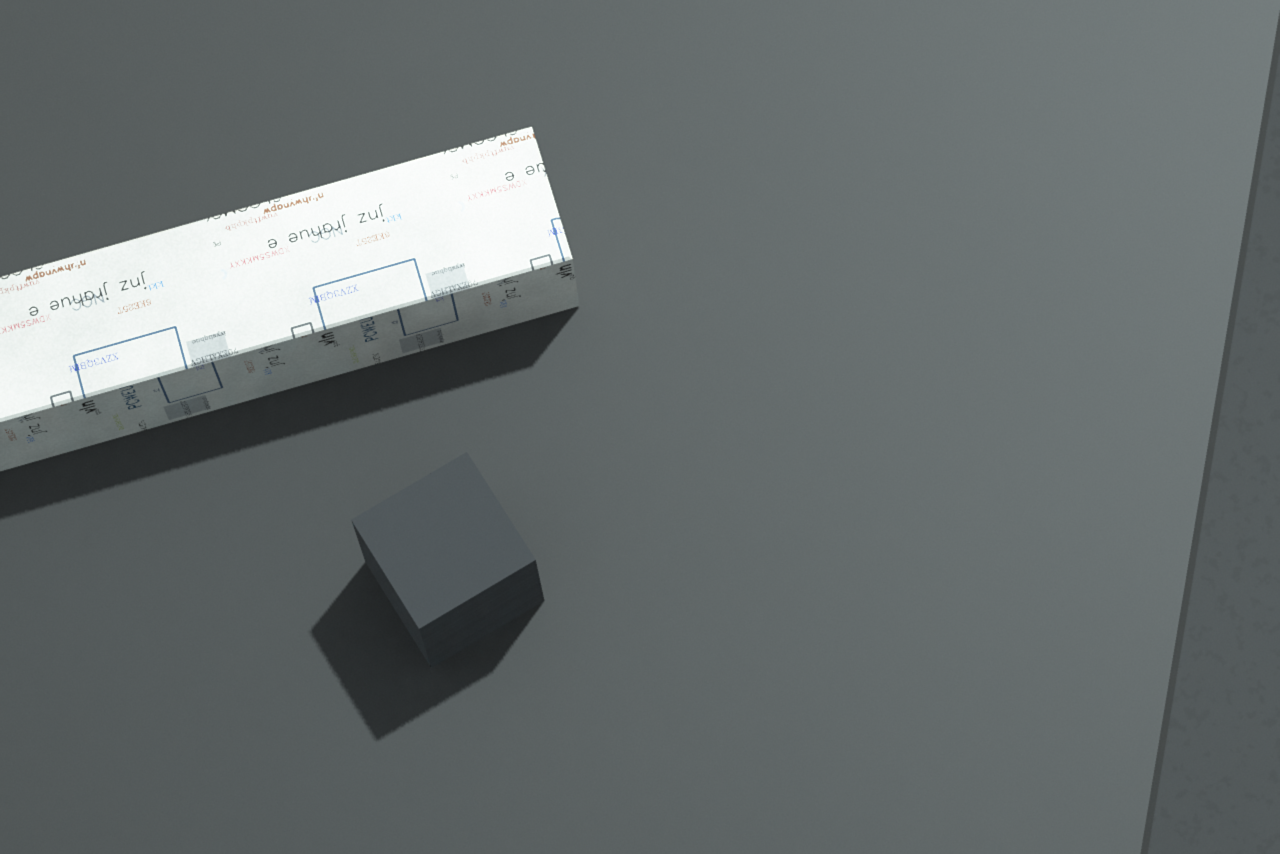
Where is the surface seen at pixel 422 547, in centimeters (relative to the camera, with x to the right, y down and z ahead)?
(-5.9, 3.3, 112.2)

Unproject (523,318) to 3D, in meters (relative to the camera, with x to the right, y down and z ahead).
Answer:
(-0.033, -0.031, 1.180)

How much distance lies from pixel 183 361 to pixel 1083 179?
262 millimetres

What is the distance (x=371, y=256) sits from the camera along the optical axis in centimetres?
115.2

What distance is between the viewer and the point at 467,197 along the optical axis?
3.796ft

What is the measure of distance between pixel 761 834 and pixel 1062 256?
0.189 m

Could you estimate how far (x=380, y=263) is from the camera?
115.1cm

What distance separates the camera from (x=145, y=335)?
3.763 feet

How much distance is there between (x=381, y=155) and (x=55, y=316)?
0.369ft

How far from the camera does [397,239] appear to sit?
1154 millimetres

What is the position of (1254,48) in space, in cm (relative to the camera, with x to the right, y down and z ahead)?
(17.8, -10.9, 120.2)

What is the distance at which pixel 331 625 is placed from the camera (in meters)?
1.154

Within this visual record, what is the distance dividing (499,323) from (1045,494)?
0.161m

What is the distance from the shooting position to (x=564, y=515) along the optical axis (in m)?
1.162

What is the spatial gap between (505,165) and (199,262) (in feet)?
0.293

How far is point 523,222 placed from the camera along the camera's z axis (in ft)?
3.785

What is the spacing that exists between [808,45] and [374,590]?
8.09 inches

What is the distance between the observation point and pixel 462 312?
116.3 cm
